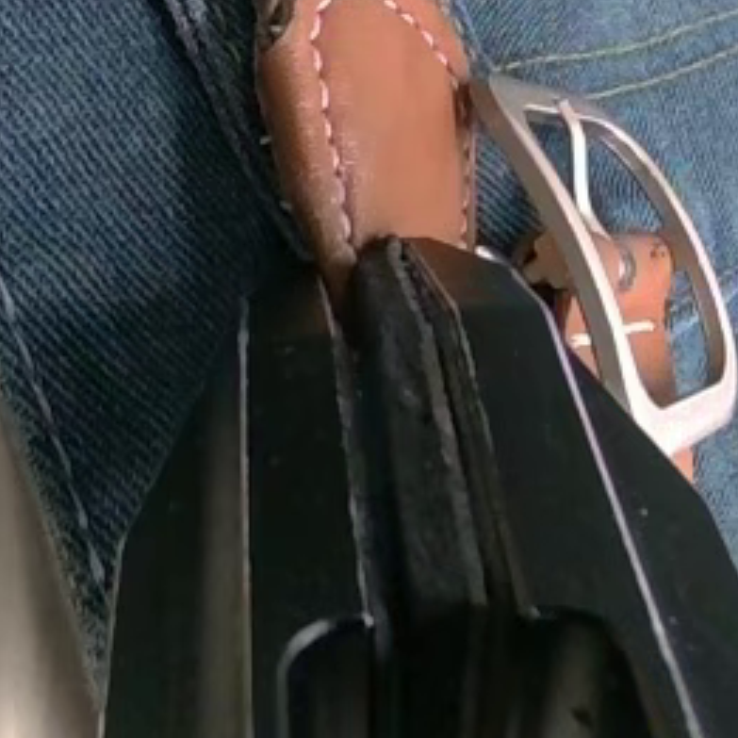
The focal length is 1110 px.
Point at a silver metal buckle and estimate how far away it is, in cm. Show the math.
Position in the image: (507, 103)
Endpoints: (545, 88), (709, 433)
Apparent size = √((709 - 545)² + (433 - 88)²) = 382 px
True size ≈ 4.1 cm
Distance from the camera = focal length · true size / apparent size = 1110 · 4.1 / 382 = 11.9 cm
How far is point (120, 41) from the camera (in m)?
0.10
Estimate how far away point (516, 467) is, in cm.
6.4
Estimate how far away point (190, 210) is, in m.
0.10
